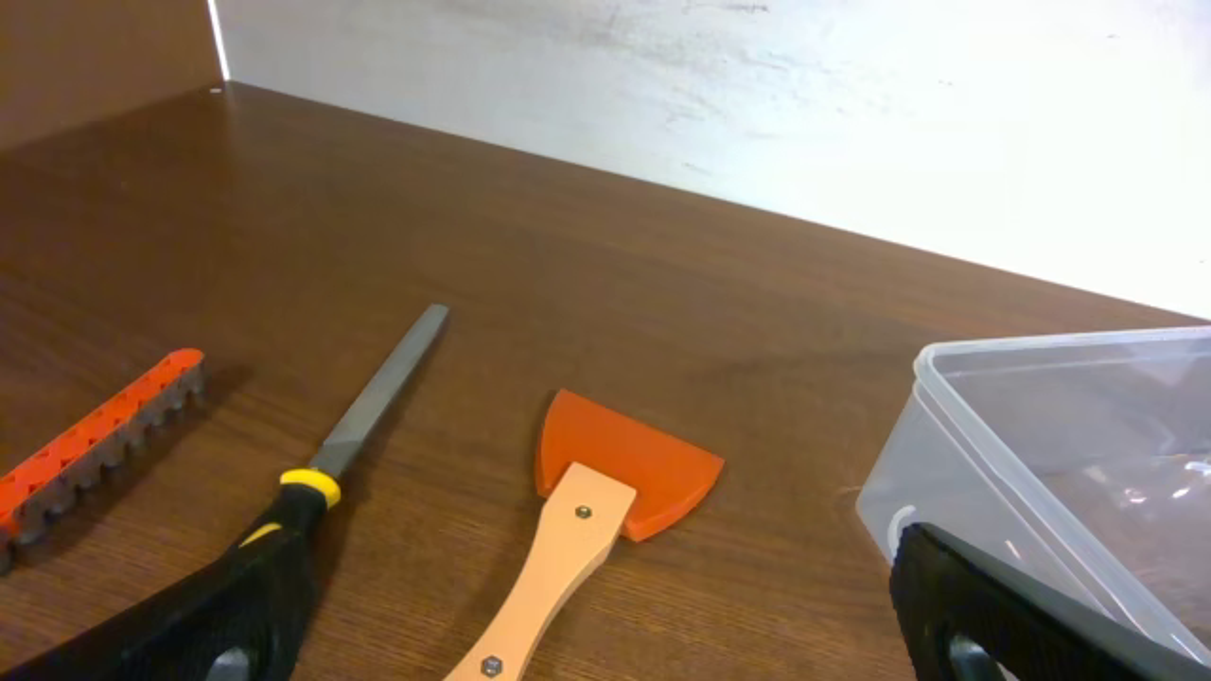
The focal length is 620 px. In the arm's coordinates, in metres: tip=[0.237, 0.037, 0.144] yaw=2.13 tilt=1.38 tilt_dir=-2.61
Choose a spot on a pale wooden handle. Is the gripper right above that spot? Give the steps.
Pale wooden handle: at (591, 500)
Going straight down, the gripper lands: below the picture
Error right in the picture ≈ 0.017 m
Error up in the picture ≈ 0.123 m
Picture right, in the arm's axes = (cos(yaw), sin(yaw)) = (cos(2.13), sin(2.13)) = (-0.531, 0.848)
Picture up, in the arm's axes = (-sin(yaw), cos(yaw)) = (-0.848, -0.531)
Move = error right · picture right + error up · picture up = 0.017 · (-0.531, 0.848) + 0.123 · (-0.848, -0.531) = (-0.113, -0.051) m
Goal = tip + move = (0.237, 0.037) + (-0.113, -0.051) = (0.124, -0.014) m
Distance to move = √((-0.113)² + (-0.051)²) = 0.124 m
Lined up (within 0.02 m)? 0.124 ≥ 0.02, so no
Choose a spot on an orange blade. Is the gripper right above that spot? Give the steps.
Orange blade: at (595, 437)
Going straight down, the gripper lands: below the picture
Error right in the picture ≈ 0.018 m
Error up in the picture ≈ 0.169 m
Picture right, in the arm's axes = (cos(yaw), sin(yaw)) = (cos(2.13), sin(2.13)) = (-0.531, 0.848)
Picture up, in the arm's axes = (-sin(yaw), cos(yaw)) = (-0.848, -0.531)
Move = error right · picture right + error up · picture up = 0.018 · (-0.531, 0.848) + 0.169 · (-0.848, -0.531) = (-0.153, -0.074) m
Goal = tip + move = (0.237, 0.037) + (-0.153, -0.074) = (0.084, -0.037) m
Distance to move = √((-0.153)² + (-0.074)²) = 0.170 m
Lined up (within 0.02 m)? 0.170 ≥ 0.02, so no
